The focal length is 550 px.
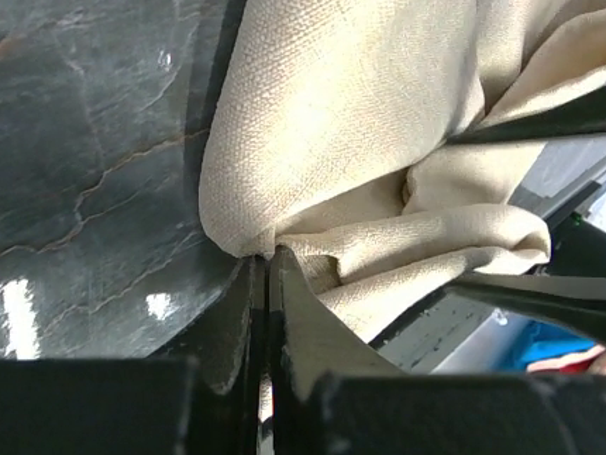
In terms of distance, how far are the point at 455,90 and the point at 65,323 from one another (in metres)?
0.133

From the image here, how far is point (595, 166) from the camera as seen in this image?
55.8cm

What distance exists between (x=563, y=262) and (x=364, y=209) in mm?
406

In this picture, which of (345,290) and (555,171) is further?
(555,171)

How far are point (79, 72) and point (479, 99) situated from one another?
150 millimetres

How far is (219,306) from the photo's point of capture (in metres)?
0.102

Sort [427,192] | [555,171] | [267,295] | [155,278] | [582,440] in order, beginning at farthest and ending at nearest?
[555,171] > [427,192] > [155,278] > [267,295] > [582,440]

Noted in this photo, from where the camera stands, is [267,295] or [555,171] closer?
[267,295]

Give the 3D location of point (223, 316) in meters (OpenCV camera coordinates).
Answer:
(-0.014, 0.015, 0.097)

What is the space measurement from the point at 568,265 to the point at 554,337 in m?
0.374

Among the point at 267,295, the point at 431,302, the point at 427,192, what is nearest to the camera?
the point at 267,295

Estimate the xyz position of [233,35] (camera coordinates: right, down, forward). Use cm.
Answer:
(-1.5, -4.0, 11.2)

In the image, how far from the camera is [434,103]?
169 millimetres

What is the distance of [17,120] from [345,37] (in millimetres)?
68

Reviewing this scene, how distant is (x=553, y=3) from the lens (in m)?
0.210

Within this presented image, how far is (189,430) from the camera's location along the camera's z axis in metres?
0.039

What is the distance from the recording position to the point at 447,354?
495 mm

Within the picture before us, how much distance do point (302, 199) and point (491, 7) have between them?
95mm

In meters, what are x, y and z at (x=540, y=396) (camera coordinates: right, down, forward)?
(0.014, 0.010, 0.034)

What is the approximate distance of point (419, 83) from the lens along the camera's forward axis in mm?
157

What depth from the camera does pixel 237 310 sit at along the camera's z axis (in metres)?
0.099

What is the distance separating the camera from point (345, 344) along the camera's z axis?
0.085 meters

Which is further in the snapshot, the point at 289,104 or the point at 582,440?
the point at 289,104
